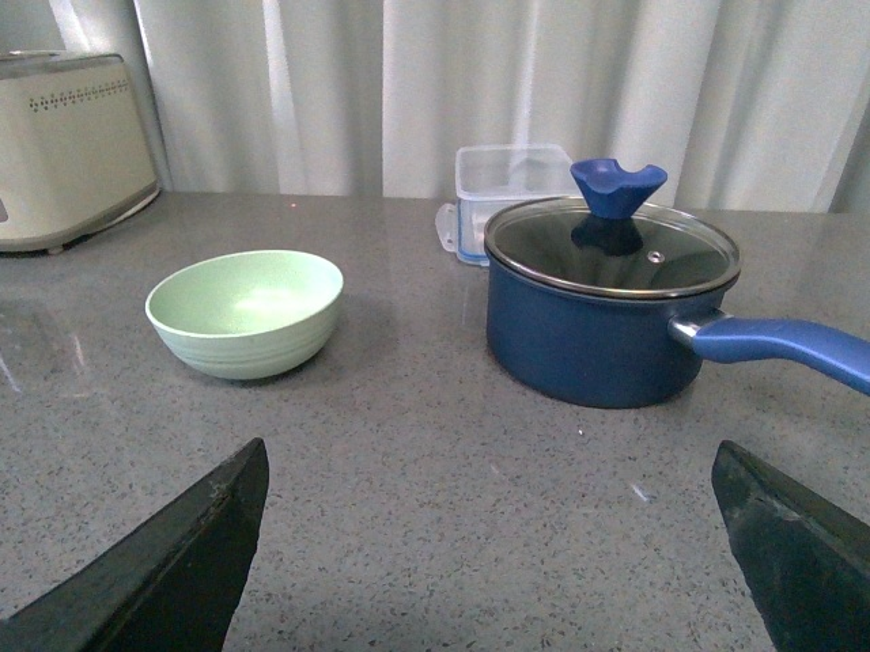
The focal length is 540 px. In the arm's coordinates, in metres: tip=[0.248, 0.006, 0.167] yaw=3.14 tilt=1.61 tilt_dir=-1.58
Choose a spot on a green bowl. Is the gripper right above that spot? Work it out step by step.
Green bowl: pixel (246, 315)
Spot straight below the gripper: below the image
Gap right in the image ≈ -0.163 m
Gap up in the image ≈ 0.312 m
Image right, in the arm's axes = (cos(yaw), sin(yaw)) = (cos(3.14), sin(3.14)) = (-1.000, 0.002)
Image up, in the arm's axes = (-sin(yaw), cos(yaw)) = (-0.002, -1.000)
Move = gap right × image right + gap up × image up = -0.163 × (-1.000, 0.002) + 0.312 × (-0.002, -1.000) = (0.162, -0.312) m
New position = tip + move = (0.248, 0.006) + (0.162, -0.312) = (0.410, -0.306) m
Distance to move = √(0.162² + (-0.312)²) = 0.352 m
Lined up (within 0.02 m)? 0.352 ≥ 0.02, so no
